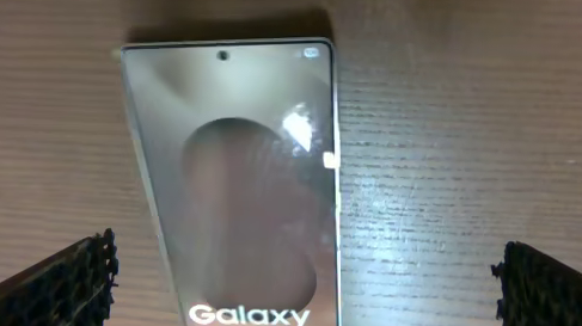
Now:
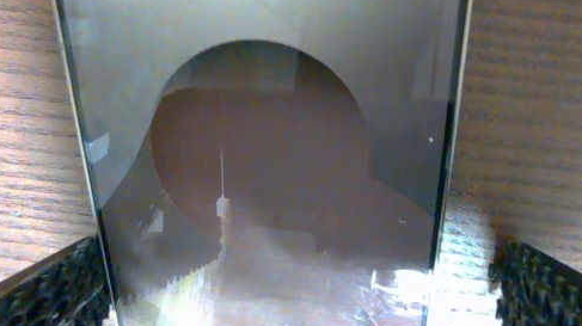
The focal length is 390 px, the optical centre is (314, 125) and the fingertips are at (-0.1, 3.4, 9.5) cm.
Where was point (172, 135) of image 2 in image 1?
[195, 162]
